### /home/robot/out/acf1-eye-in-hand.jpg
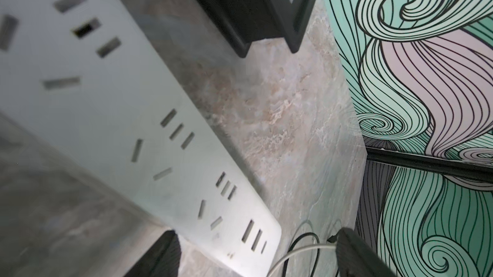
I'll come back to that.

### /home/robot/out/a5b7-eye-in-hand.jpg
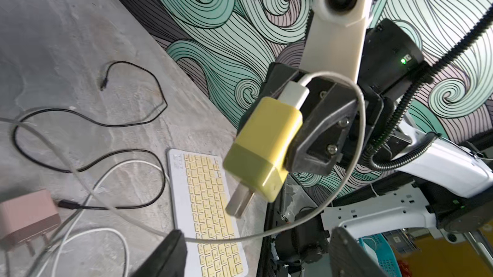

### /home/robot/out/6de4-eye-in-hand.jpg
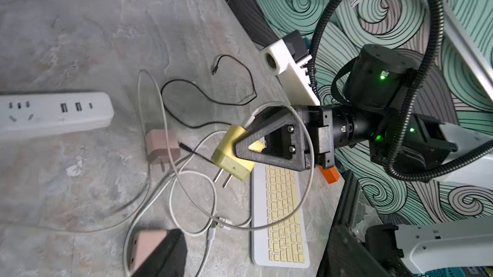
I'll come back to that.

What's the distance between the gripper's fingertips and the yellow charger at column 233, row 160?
~13.0 centimetres

